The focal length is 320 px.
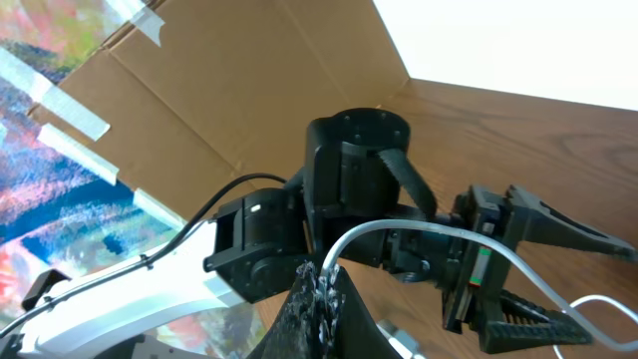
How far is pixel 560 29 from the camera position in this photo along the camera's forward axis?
1.868ft

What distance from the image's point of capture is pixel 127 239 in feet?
2.950

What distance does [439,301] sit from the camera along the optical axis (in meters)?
0.554

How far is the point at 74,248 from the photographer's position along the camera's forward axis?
84.8 cm

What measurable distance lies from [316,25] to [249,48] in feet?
0.631

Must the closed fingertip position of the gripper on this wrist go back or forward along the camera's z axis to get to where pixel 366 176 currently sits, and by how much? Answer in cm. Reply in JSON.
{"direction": "forward", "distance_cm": 11.4}

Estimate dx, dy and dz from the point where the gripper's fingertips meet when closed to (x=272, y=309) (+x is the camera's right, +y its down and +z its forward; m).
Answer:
(-0.101, 0.275, 0.665)

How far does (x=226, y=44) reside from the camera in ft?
2.570

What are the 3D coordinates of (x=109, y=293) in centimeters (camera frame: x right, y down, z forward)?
(-15.5, 8.7, 24.1)

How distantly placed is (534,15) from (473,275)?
23.47 inches

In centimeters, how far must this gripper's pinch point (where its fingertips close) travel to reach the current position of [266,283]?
14.4

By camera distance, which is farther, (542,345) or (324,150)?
(542,345)

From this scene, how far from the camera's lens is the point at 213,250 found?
9.19 inches

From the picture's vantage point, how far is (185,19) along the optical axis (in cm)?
72.3

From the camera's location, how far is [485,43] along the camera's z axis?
716mm

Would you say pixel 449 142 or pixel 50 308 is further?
pixel 449 142

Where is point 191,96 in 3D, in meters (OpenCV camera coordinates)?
(-0.306, -0.201, 0.796)

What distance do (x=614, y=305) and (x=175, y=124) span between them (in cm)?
88.9

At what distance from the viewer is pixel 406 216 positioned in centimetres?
23.6

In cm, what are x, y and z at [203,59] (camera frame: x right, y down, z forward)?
(-26.9, -28.5, 77.3)

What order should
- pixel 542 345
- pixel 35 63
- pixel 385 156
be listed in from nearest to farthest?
1. pixel 385 156
2. pixel 542 345
3. pixel 35 63

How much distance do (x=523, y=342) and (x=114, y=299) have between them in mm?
297

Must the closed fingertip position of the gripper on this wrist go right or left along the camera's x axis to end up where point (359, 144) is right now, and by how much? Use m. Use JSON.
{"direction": "right", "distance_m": 0.027}

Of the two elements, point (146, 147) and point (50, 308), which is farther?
point (146, 147)

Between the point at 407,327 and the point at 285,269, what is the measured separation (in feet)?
1.398

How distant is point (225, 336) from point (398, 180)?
3.662 ft

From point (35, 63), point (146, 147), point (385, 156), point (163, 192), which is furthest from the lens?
point (163, 192)
